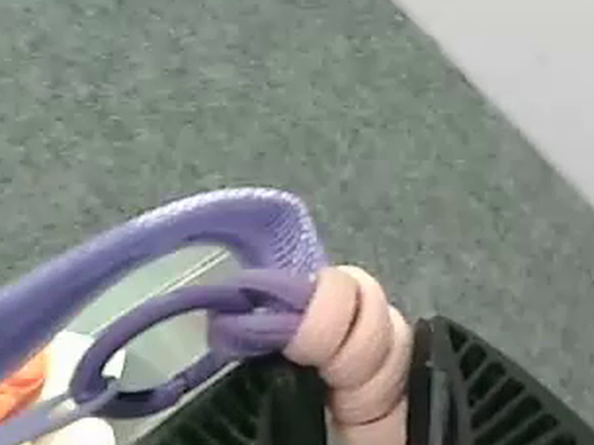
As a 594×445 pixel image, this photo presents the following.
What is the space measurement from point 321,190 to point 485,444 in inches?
12.15

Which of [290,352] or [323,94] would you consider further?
[323,94]

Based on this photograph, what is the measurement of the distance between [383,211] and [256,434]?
31.2 centimetres

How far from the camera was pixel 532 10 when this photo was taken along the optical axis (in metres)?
0.40

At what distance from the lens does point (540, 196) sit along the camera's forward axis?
44.3cm

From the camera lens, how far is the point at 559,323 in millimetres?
412

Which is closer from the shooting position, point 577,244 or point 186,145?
point 186,145

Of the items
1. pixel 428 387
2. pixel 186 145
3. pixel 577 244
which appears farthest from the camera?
pixel 577 244

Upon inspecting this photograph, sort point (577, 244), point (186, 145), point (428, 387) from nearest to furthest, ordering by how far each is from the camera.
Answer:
point (428, 387) < point (186, 145) < point (577, 244)

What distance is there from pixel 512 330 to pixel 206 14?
21.0cm

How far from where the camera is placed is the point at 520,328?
0.40m

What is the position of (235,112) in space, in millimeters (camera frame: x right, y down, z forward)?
(-28, -51, 412)

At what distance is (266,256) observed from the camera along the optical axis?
0.13 metres

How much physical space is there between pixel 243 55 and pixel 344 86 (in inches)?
2.02

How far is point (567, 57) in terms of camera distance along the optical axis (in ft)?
1.31

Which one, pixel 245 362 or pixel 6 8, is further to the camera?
pixel 6 8

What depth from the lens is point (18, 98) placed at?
0.38 meters

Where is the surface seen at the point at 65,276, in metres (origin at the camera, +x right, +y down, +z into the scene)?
(-0.031, 0.007, 0.126)

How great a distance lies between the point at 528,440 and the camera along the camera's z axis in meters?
0.10

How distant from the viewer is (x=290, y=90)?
0.43 metres

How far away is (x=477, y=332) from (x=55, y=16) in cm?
23.3

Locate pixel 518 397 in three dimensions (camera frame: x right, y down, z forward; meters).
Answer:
(0.027, 0.021, 0.105)

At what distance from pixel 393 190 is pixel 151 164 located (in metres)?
0.11
